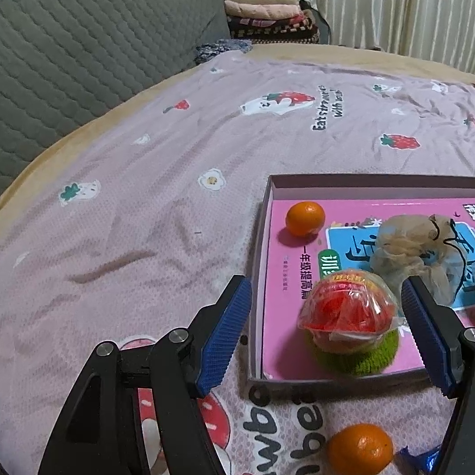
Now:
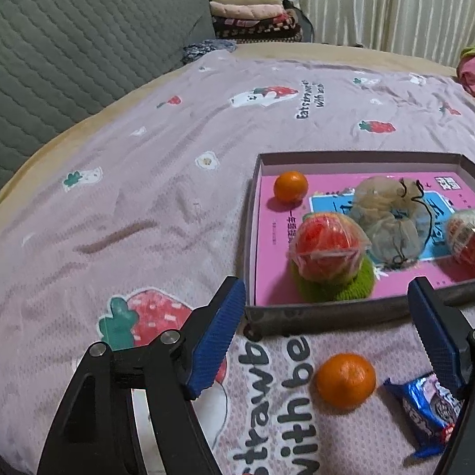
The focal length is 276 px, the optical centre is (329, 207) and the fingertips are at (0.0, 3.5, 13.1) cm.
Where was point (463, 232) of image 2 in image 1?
out of view
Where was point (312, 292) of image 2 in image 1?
[328, 362]
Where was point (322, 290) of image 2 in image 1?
[340, 361]
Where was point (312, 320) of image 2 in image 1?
[327, 391]
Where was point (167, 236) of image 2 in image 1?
[165, 269]
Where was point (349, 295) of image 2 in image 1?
[370, 365]
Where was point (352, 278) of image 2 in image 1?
[375, 347]
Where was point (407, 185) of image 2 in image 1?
[439, 226]
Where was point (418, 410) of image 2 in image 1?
out of view
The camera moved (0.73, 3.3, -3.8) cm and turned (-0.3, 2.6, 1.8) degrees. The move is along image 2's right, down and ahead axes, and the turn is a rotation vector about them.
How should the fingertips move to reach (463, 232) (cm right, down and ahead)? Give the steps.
In image 1: out of view, so can't triangulate
Depth ≈ 22.5 cm
Right of the camera ≈ 11.9 cm
Down from the camera ≈ 2.2 cm
From the fingertips = (right, down, depth) - fingertips = (11.9, 2.2, 22.5) - (0.0, 3.5, 13.1) = (11.9, -1.3, 9.4) cm
If I closed now, would that point be between the fingertips? no
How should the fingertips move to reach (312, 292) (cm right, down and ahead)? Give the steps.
In image 1: (328, 362)
Lens distortion: too large to triangulate
Depth ≈ 19.2 cm
Right of the camera ≈ -1.2 cm
Down from the camera ≈ 6.1 cm
From the fingertips = (right, down, depth) - fingertips = (-1.2, 6.1, 19.2) - (0.0, 3.5, 13.1) = (-1.2, 2.6, 6.1) cm
If I closed now, would that point be between the fingertips? no
